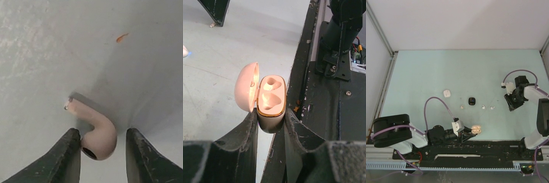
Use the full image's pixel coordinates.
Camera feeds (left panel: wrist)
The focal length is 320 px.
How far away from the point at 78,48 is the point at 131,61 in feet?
0.072

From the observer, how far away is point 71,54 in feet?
0.424

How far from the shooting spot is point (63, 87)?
0.139m

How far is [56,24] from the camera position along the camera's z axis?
0.122 metres

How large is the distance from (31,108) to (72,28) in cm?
4.5

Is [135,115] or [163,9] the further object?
[135,115]

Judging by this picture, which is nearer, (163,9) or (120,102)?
(163,9)

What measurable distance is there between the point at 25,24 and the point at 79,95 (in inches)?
1.50

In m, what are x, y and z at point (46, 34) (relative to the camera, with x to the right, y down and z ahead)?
(-0.017, -0.022, 0.125)

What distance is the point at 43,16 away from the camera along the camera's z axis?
0.397 ft

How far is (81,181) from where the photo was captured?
6.83 inches

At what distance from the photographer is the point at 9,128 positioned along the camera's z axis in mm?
156

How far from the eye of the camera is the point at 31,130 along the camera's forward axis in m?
0.155

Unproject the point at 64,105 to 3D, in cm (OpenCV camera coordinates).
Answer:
(-1.2, 0.6, 14.4)

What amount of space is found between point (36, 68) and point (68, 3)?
3.2cm

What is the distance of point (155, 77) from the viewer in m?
0.131

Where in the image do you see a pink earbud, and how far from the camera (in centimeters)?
(91,119), 14.4 centimeters
